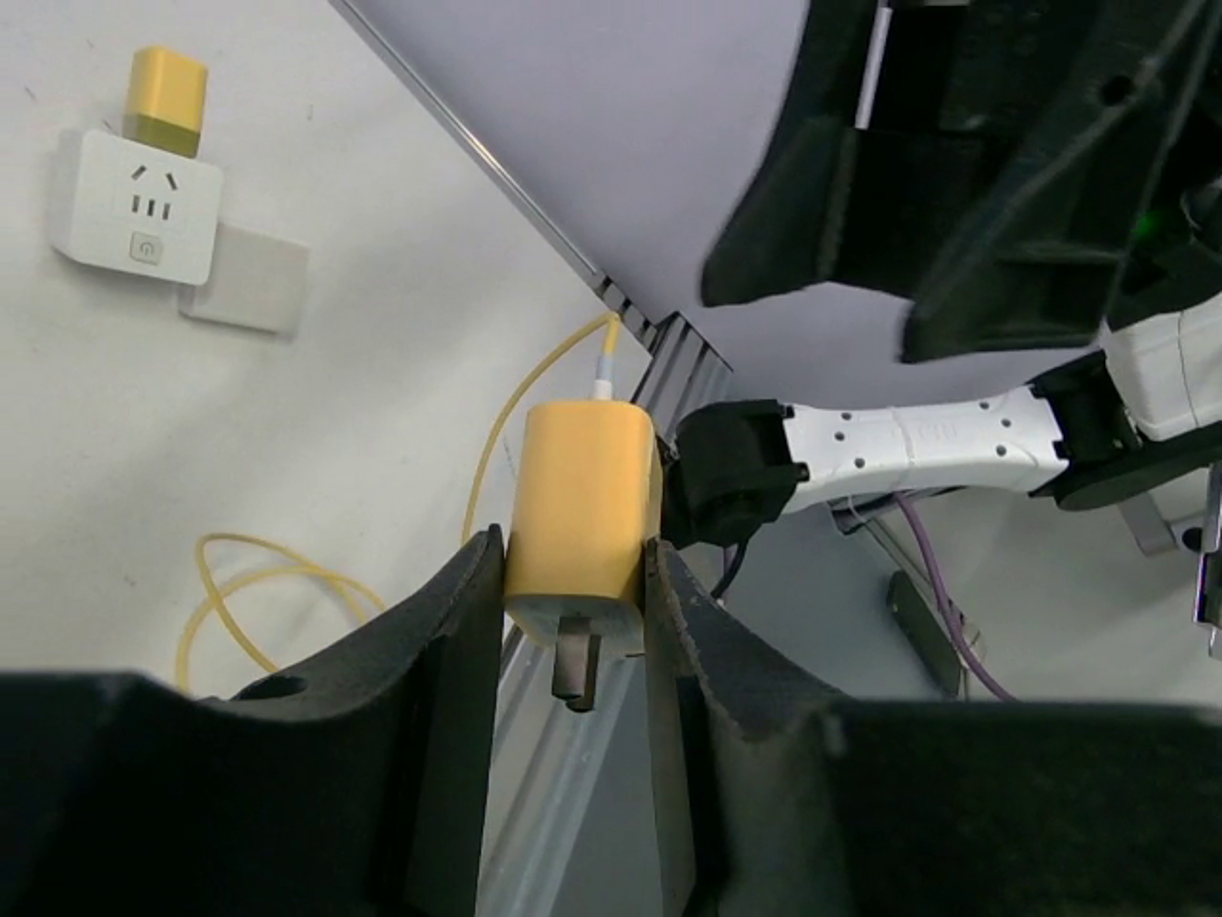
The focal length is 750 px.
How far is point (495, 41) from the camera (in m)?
0.67
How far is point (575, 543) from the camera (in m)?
0.14
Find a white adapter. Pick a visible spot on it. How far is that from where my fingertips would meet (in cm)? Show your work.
Where the fingertips would meet: pixel (578, 552), depth ≈ 14.9 cm
White adapter: pixel (134, 205), depth ≈ 34.5 cm
Forward = object depth - fingertip depth = 34.5 - 14.9 = 19.6 cm
Right of the fingertips ≈ -21.5 cm
Down from the fingertips ≈ -13.8 cm
Distance = sqrt(forward^2 + right^2 + down^2) = sqrt(19.6^2 + (-21.5)^2 + (-13.8)^2) = 32.2 cm
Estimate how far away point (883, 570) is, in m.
0.88
